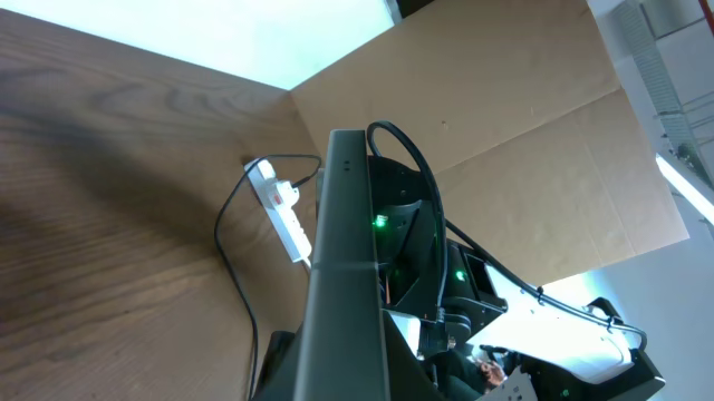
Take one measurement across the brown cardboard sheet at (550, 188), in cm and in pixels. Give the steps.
Real size ≈ 39.0 cm
Edges: (527, 133), (586, 270)
Size in pixels = √((586 - 527)² + (270 - 133)²) = 149 px
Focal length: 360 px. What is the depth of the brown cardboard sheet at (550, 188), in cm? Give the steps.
Depth = focal length × real size / size in pixels = 360 × 39.0 / 149 = 94.2 cm
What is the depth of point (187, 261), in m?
0.458
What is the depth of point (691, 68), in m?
2.516
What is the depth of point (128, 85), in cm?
49.3
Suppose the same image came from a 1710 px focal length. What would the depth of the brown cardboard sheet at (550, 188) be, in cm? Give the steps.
Depth = focal length × real size / size in pixels = 1710 × 39.0 / 149 = 447.6 cm
